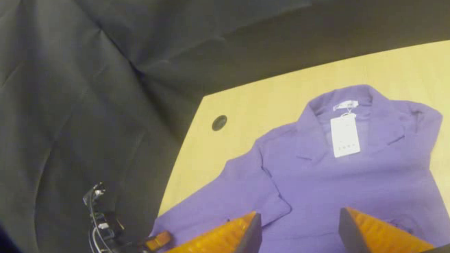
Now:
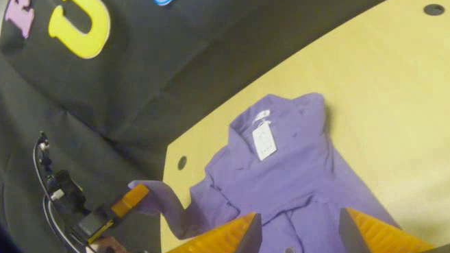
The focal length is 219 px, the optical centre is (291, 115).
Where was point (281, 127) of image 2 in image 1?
[375, 128]
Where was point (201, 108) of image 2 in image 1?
[262, 69]
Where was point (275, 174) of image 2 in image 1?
[354, 181]
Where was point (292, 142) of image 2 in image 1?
[385, 150]
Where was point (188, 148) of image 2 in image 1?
[232, 108]
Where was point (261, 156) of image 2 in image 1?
[337, 153]
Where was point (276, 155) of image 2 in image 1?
[358, 159]
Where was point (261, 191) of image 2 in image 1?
[329, 195]
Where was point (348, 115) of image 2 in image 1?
[448, 141]
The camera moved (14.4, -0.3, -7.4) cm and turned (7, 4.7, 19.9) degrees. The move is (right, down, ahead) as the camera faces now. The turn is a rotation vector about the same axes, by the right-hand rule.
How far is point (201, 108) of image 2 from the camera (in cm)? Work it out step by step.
In image 1: (262, 69)
Lens distortion: too large to triangulate
Depth by eye ≈ 73.7 cm
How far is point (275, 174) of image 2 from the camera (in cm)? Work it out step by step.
In image 1: (354, 181)
Lens distortion: too large to triangulate
Depth by eye ≈ 39.0 cm
